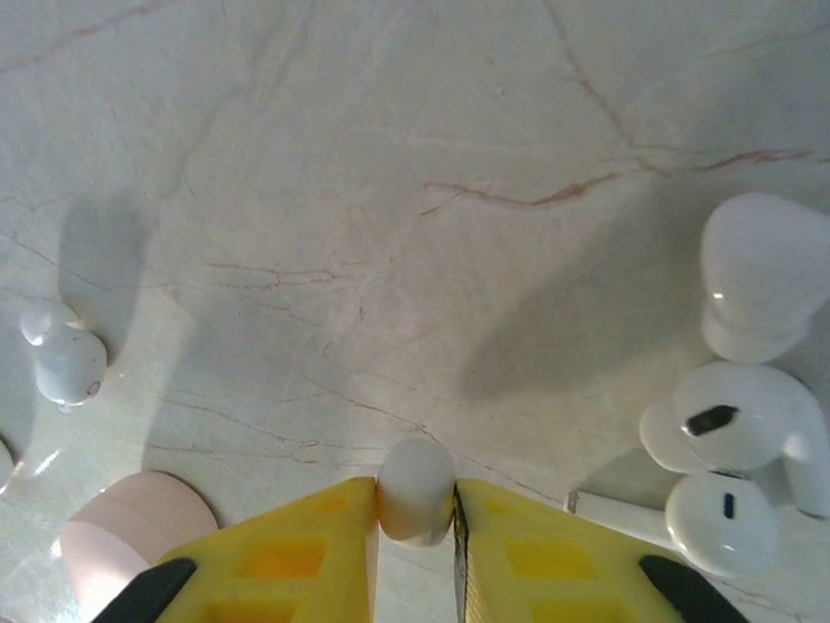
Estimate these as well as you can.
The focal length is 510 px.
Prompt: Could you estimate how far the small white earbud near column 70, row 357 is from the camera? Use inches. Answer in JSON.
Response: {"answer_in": 4.9}

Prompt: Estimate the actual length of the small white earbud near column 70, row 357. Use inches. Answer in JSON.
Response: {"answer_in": 1.1}

